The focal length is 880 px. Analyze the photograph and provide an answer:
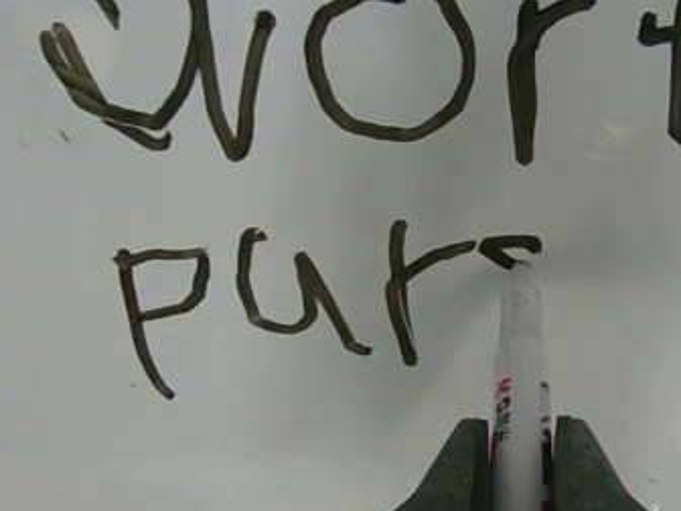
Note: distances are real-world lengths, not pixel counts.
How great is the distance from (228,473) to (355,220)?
0.090 metres

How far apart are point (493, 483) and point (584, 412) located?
0.098 metres

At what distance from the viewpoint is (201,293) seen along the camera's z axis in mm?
202

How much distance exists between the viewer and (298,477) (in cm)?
23.5

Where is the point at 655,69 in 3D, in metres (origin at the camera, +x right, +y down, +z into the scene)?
(0.057, -0.034, 0.156)

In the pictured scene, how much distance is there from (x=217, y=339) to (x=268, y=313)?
0.050ft

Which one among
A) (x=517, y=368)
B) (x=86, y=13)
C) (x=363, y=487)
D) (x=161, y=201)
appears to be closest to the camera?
(x=517, y=368)

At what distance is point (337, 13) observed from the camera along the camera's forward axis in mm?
160

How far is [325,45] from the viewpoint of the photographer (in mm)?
164

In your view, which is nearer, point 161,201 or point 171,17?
point 171,17

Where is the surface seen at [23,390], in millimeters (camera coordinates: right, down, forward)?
(-74, 33, 228)

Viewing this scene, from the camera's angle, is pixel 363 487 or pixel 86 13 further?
pixel 363 487

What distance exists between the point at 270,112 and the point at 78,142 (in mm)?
39

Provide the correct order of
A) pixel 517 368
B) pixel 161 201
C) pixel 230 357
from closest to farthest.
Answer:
pixel 517 368
pixel 161 201
pixel 230 357

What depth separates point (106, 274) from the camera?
0.666ft

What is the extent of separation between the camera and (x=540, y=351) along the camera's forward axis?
0.499 feet

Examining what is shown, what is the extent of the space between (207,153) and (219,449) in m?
0.086

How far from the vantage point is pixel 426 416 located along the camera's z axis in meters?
0.215

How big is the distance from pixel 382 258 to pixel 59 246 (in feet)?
0.221

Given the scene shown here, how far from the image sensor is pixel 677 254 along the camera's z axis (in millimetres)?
177

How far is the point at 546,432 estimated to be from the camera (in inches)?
5.12

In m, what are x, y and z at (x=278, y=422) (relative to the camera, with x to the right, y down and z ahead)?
(-0.015, 0.042, 0.223)
